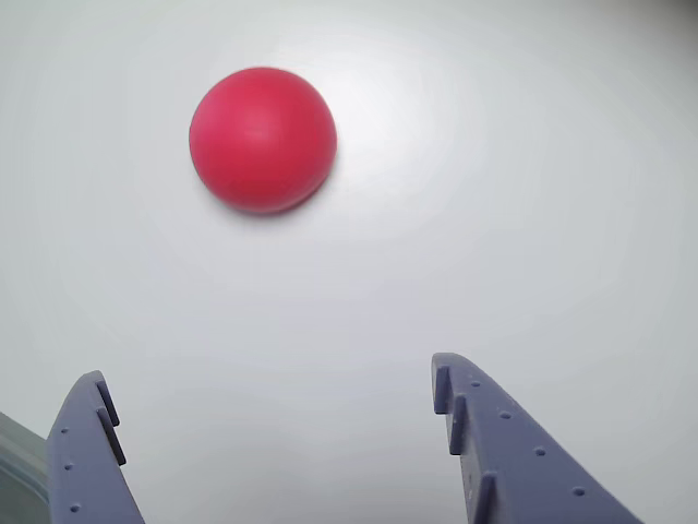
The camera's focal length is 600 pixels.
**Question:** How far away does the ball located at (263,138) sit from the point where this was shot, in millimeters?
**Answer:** It's roughly 210 mm from the lens.

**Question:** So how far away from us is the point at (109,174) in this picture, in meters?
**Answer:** Its depth is about 0.273 m.

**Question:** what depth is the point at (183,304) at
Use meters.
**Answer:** 0.274 m from the camera.

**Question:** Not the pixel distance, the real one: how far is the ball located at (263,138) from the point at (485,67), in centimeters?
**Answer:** ~12.4 cm

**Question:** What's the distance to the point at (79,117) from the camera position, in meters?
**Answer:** 0.272 m, roughly.

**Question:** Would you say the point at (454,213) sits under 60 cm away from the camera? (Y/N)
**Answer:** Y

